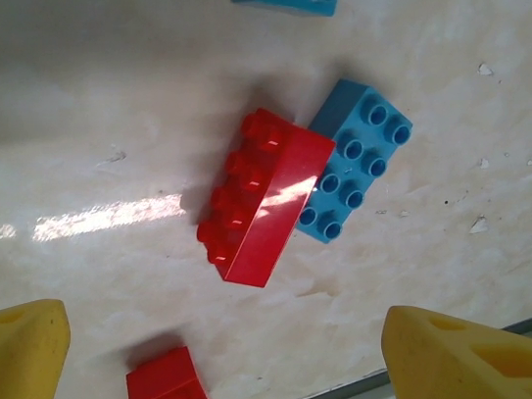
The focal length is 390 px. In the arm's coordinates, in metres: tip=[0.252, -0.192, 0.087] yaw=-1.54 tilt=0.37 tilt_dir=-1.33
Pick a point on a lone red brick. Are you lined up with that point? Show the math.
Lone red brick: at (169, 389)
Spot straight below the gripper: (162, 201)
Error right in the picture ≈ -0.007 m
Error up in the picture ≈ -0.082 m
Picture right, in the arm's axes = (cos(yaw), sin(yaw)) = (cos(-1.54), sin(-1.54)) = (0.031, -1.000)
Picture up, in the arm's axes = (-sin(yaw), cos(yaw)) = (1.000, 0.031)
Move = error right × picture right + error up × picture up = -0.007 × (0.031, -1.000) + (-0.082) × (1.000, 0.031) = (-0.082, 0.004) m
New position = tip + move = (0.252, -0.192) + (-0.082, 0.004) = (0.170, -0.188) m
Distance to move = √((-0.082)² + 0.004²) = 0.082 m
Lined up (within 0.02 m)? 0.082 ≥ 0.02, so no
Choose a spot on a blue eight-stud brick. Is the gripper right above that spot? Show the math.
Blue eight-stud brick: at (353, 161)
Spot straight below the gripper: (162, 201)
Error right in the picture ≈ 0.076 m
Error up in the picture ≈ 0.016 m
Picture right, in the arm's axes = (cos(yaw), sin(yaw)) = (cos(-1.54), sin(-1.54)) = (0.031, -1.000)
Picture up, in the arm's axes = (-sin(yaw), cos(yaw)) = (1.000, 0.031)
Move = error right × picture right + error up × picture up = 0.076 × (0.031, -1.000) + 0.016 × (1.000, 0.031) = (0.018, -0.076) m
New position = tip + move = (0.252, -0.192) + (0.018, -0.076) = (0.270, -0.268) m
Distance to move = √(0.018² + (-0.076)²) = 0.078 m
Lined up (within 0.02 m)? 0.078 ≥ 0.02, so no
